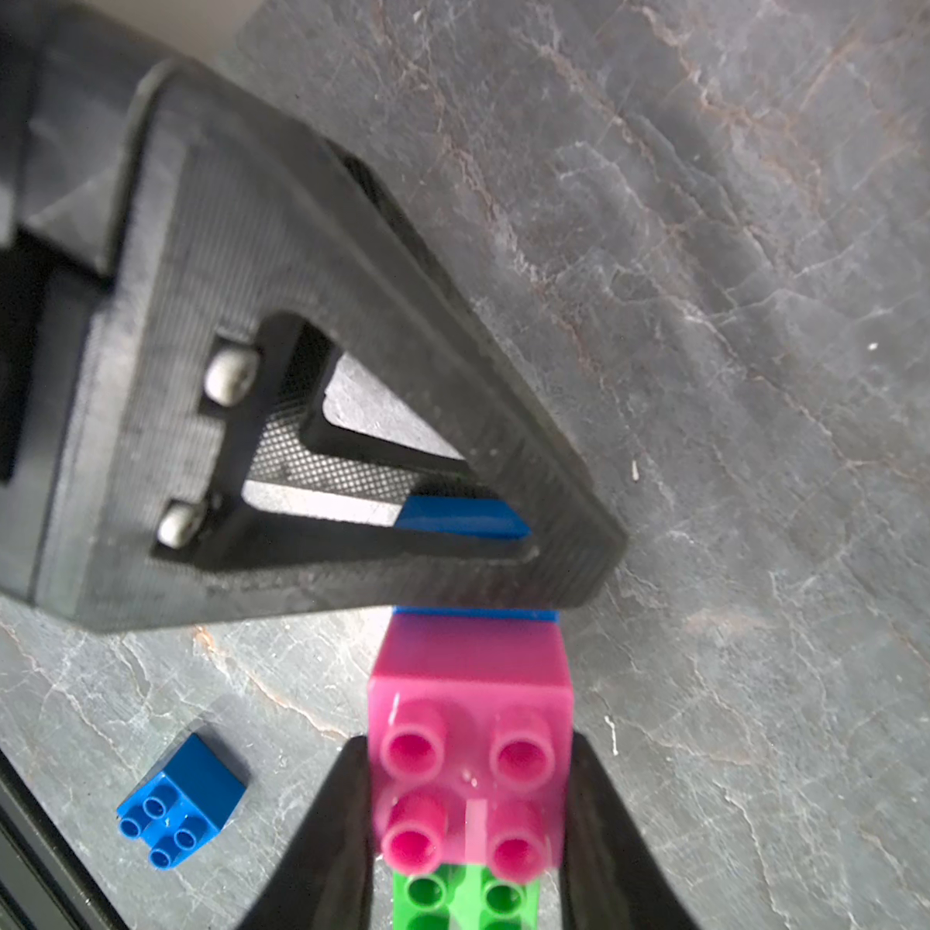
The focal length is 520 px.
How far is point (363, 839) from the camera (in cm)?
7.7
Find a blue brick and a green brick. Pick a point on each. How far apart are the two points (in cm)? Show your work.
Blue brick: at (177, 811), depth ≈ 19.8 cm
Green brick: at (456, 899), depth ≈ 9.2 cm
Offset in the image plane ≈ 11.9 cm
Depth offset = 19.8 − 9.2 = 10.6 cm
Total distance = √(offset in the image plane² + depth offset²) = √(11.9² + 10.6²) = 15.9 cm
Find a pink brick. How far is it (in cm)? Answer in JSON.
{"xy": [472, 683], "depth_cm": 7.9}
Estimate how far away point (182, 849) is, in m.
0.202
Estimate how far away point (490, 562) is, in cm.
8.2
